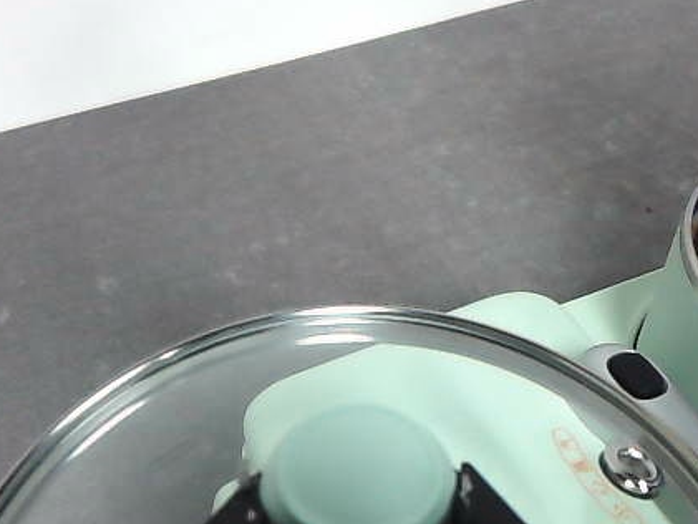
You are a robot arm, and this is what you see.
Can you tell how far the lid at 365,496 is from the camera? Roughly 0.096 metres.
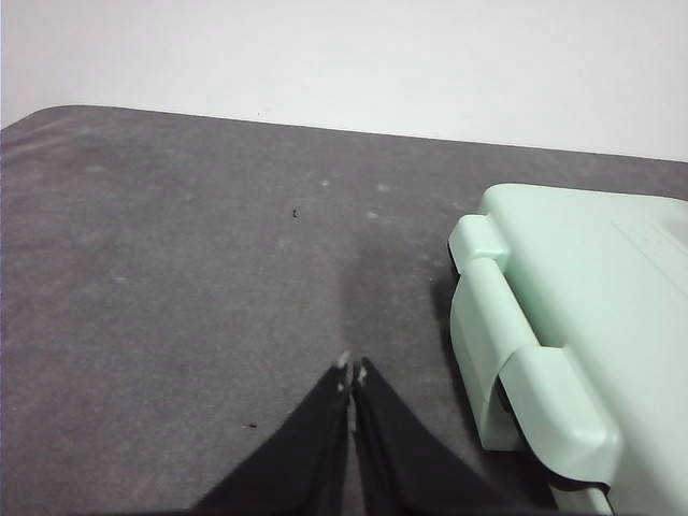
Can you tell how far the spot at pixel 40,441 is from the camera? Roughly 0.232 metres.
